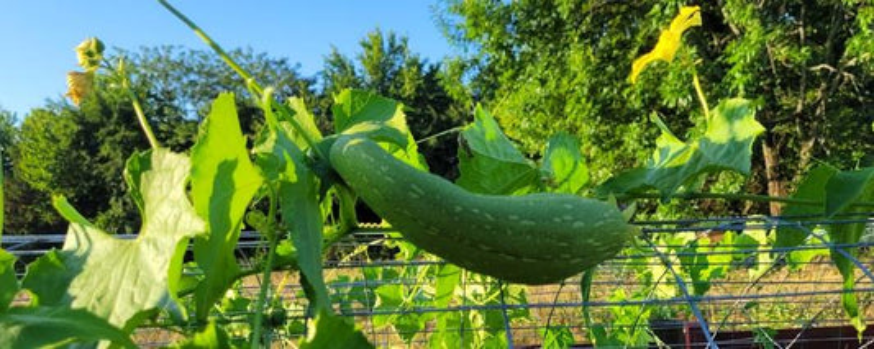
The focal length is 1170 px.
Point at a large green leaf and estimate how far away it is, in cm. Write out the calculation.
Pixel: (220, 199)
Edge pixels: (205, 318), (227, 94)
Apparent size = sqrt((227 - 205)^2 + (318 - 94)^2) = 225 px
Physical size ≈ 20.8 cm
Depth = focal length * physical size / apparent size = 1170 * 20.8 / 225 = 108.2 cm
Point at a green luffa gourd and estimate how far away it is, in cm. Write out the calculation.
Pixel: (484, 218)
Edge pixels: (333, 166), (612, 254)
Apparent size = sqrt((612 - 333)^2 + (254 - 166)^2) = 293 px
Physical size ≈ 28.3 cm
Depth = focal length * physical size / apparent size = 1170 * 28.3 / 293 = 113.0 cm
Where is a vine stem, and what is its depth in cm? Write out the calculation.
Pixel: (135, 104)
Edge pixels: (109, 63), (156, 148)
Apparent size = sqrt((156 - 109)^2 + (148 - 63)^2) = 97 px
Physical size ≈ 9.8 cm
Depth = focal length * physical size / apparent size = 1170 * 9.8 / 97 = 118.2 cm
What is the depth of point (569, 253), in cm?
114.4
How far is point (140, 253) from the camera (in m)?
1.06
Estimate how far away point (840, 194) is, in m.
1.42
